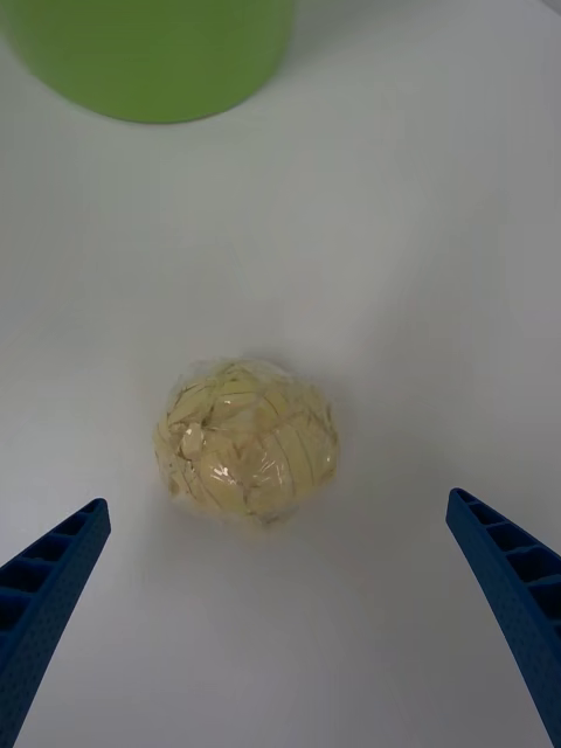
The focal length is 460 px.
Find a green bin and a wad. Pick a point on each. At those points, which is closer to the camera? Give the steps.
Green bin: pixel (153, 53), depth: about 17.9 cm
Wad: pixel (248, 441), depth: about 14.6 cm
Depths: 14.6 < 17.9
Closer: wad
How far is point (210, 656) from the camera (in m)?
0.185
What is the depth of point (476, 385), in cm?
22.1
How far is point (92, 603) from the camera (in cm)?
18.2
